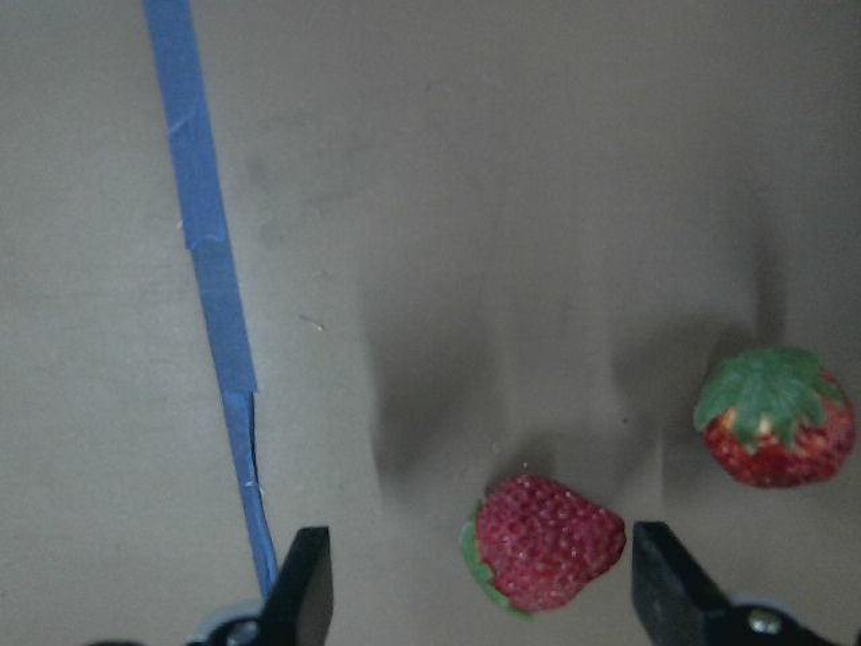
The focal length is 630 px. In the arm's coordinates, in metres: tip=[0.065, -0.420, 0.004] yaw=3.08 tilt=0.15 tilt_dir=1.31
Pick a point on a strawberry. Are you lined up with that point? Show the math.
Strawberry: pixel (772, 416)
Where the gripper would land: (479, 549)
Error right in the image ≈ 0.062 m
Error up in the image ≈ 0.043 m
Image right, in the arm's axes = (cos(yaw), sin(yaw)) = (cos(3.08), sin(3.08)) = (-0.998, 0.062)
Image up, in the arm's axes = (-sin(yaw), cos(yaw)) = (-0.062, -0.998)
Move = error right × image right + error up × image up = 0.062 × (-0.998, 0.062) + 0.043 × (-0.062, -0.998) = (-0.065, -0.039) m
Target = tip + move = (0.065, -0.420) + (-0.065, -0.039) = (0.000, -0.459) m
Length of the move = √((-0.065)² + (-0.039)²) = 0.076 m
Lined up (within 0.02 m)? 0.076 ≥ 0.02, so no
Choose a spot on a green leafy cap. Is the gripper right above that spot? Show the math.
Green leafy cap: pixel (772, 384)
Where the gripper would land: (479, 549)
Error right in the image ≈ 0.063 m
Error up in the image ≈ 0.048 m
Image right, in the arm's axes = (cos(yaw), sin(yaw)) = (cos(3.08), sin(3.08)) = (-0.998, 0.062)
Image up, in the arm's axes = (-sin(yaw), cos(yaw)) = (-0.062, -0.998)
Move = error right × image right + error up × image up = 0.063 × (-0.998, 0.062) + 0.048 × (-0.062, -0.998) = (-0.066, -0.044) m
Target = tip + move = (0.065, -0.420) + (-0.066, -0.044) = (-0.001, -0.464) m
Length of the move = √((-0.066)² + (-0.044)²) = 0.079 m
Lined up (within 0.02 m)? 0.079 ≥ 0.02, so no
